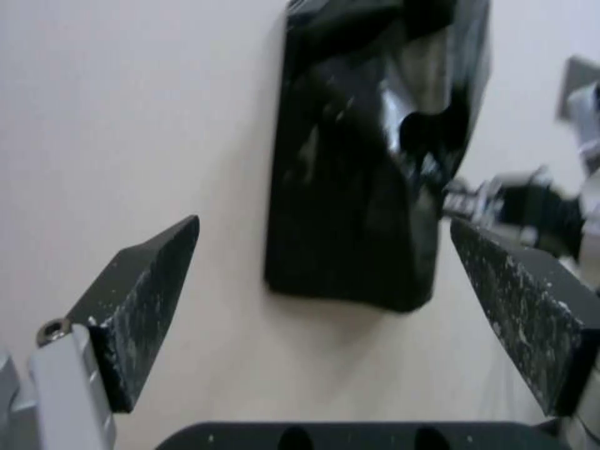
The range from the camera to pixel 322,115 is 0.378 m.
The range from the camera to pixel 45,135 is 0.327 m.
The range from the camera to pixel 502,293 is 0.097 m.
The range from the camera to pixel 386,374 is 0.578 m.
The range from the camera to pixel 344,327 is 0.521 m.
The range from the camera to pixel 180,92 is 0.381 m.
